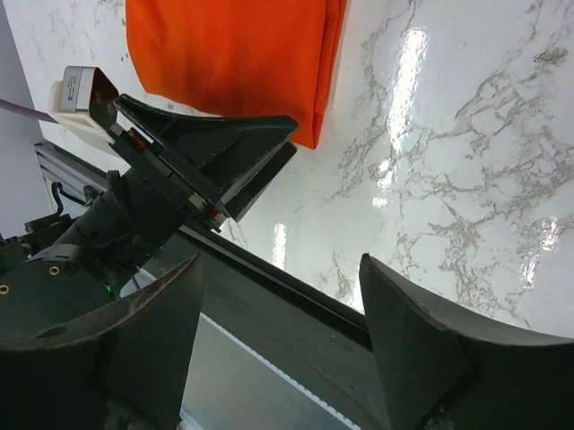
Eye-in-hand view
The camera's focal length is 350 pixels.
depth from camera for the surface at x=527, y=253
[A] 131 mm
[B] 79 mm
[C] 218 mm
C
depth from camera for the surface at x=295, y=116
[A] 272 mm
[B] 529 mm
A
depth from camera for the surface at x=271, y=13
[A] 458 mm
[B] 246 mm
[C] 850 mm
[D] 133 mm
B
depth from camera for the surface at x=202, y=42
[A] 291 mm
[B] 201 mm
A
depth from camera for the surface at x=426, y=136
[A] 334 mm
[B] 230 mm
B
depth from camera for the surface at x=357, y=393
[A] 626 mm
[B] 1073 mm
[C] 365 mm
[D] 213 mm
C
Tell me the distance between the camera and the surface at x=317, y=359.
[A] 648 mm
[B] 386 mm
B
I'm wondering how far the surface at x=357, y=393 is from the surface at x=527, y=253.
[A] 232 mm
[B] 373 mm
A
